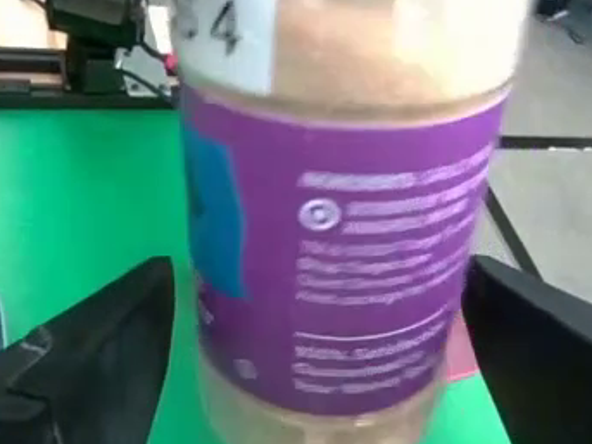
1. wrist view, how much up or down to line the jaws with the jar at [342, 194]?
1.2 inches up
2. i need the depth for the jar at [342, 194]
2.7 inches
